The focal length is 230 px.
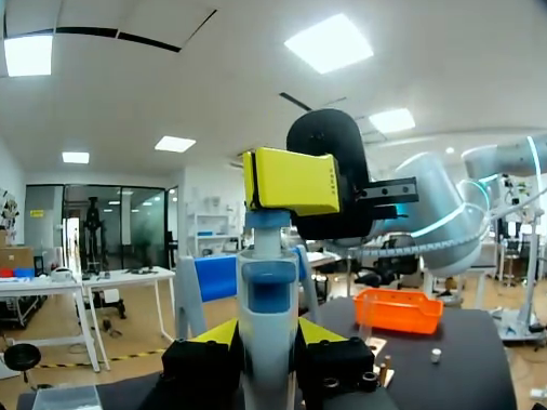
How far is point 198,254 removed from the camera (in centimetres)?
454.7

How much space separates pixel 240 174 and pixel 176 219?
6.863ft

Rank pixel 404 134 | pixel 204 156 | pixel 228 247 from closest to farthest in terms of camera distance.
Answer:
pixel 404 134, pixel 204 156, pixel 228 247

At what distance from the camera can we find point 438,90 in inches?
77.41

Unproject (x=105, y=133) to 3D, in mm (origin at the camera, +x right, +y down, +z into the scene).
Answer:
(-2626, -1236, 2811)

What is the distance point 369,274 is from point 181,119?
124.31 inches

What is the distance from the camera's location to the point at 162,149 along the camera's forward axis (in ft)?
12.659

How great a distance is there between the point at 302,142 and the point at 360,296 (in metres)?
0.683

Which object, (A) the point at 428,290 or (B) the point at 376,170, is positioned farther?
(B) the point at 376,170

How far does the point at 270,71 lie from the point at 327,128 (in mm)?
2319

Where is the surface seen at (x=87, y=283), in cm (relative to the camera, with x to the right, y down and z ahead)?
(-131.3, 50.7, 114.6)

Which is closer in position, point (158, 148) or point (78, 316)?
point (78, 316)

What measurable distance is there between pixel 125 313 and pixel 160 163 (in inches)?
133.85

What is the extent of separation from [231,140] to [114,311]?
130.50 inches

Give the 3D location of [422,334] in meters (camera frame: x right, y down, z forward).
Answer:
(0.437, 0.355, 0.481)

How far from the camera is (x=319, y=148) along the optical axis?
18.4cm

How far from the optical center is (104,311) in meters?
2.314

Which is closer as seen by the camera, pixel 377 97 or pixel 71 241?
pixel 377 97

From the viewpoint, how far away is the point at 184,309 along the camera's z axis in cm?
32.2

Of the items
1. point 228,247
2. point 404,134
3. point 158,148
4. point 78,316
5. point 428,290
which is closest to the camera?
point 428,290

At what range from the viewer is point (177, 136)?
348.9 centimetres

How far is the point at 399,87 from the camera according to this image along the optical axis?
83.84 inches

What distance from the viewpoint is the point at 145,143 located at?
11.580 ft
